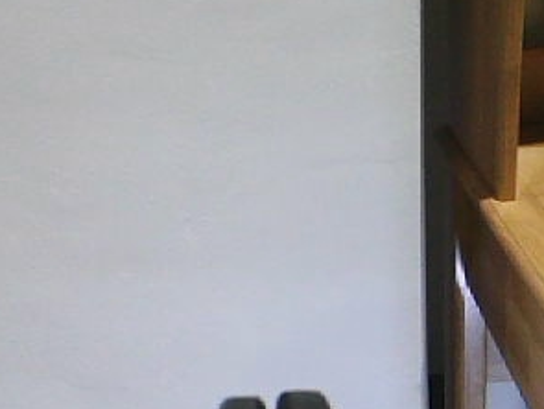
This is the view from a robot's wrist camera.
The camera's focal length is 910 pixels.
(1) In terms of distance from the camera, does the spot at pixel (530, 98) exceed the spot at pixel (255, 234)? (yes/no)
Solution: Yes.
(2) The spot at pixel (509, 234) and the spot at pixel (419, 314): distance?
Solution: 13.2 centimeters.
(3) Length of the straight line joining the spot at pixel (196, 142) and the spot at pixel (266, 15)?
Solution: 11.9 centimeters.
